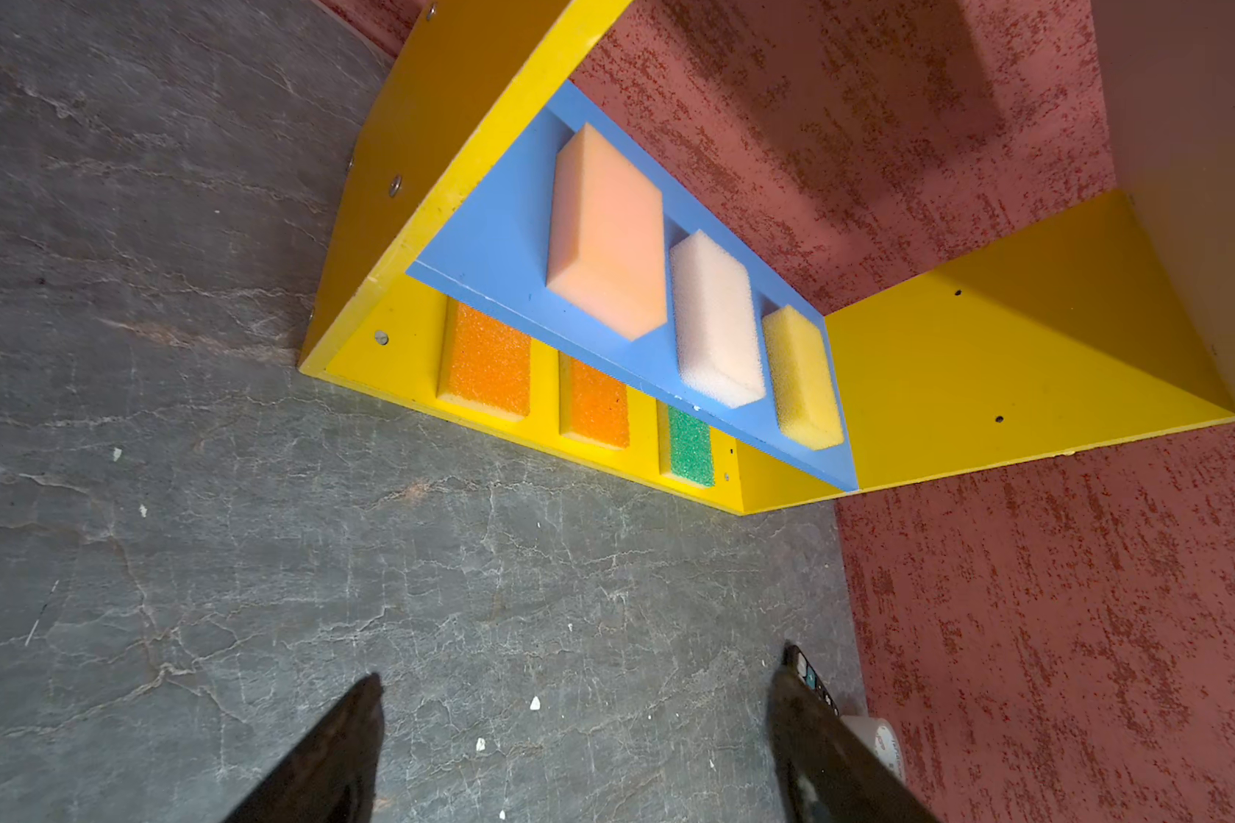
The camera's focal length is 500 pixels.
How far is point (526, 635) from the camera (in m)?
0.372
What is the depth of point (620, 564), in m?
0.460
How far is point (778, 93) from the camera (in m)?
0.476
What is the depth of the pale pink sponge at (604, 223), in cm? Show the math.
Physical size: about 11.0 cm
Opposite edges: (601, 135), (608, 326)
Size in the image = sqrt((608 - 601)^2 + (326 - 135)^2) = 191 px
Distance = focal length * physical size / size in the image = 500 * 11.0 / 191 = 28.8 cm
